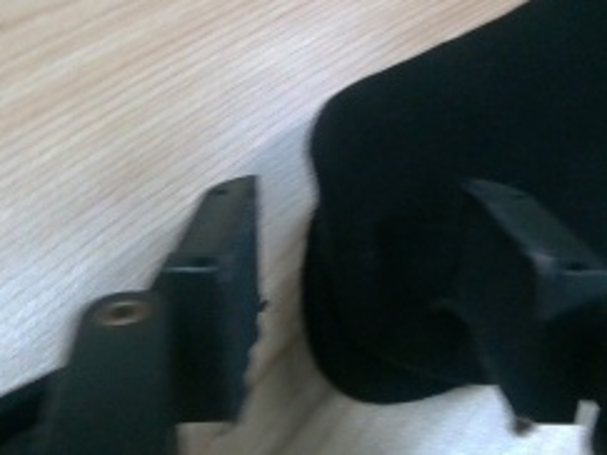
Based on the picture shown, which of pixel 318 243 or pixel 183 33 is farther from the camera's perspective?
pixel 183 33

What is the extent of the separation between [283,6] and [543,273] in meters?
0.121

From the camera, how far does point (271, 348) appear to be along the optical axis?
123 millimetres

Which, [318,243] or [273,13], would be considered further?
[273,13]

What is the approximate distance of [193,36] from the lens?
0.501 ft

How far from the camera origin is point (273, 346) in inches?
4.87

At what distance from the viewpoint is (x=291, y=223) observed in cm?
13.3

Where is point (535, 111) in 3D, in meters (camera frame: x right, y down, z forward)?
(0.061, -0.031, 0.140)

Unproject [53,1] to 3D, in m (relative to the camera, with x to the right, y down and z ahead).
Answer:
(-0.071, -0.064, 0.151)

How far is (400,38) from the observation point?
16.3 cm

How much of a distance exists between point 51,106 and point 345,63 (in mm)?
81

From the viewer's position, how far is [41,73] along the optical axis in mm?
141

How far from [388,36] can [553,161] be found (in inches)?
2.48

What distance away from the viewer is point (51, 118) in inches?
5.39

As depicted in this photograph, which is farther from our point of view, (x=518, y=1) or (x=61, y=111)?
(x=518, y=1)

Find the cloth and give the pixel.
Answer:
(583, 118)

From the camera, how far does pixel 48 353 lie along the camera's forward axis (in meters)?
0.117

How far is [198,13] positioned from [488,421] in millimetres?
133
